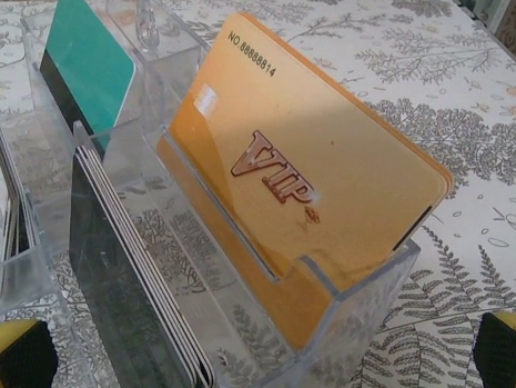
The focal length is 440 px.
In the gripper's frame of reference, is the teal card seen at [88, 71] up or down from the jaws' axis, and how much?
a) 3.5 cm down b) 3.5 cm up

b

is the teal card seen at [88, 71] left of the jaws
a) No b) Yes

b

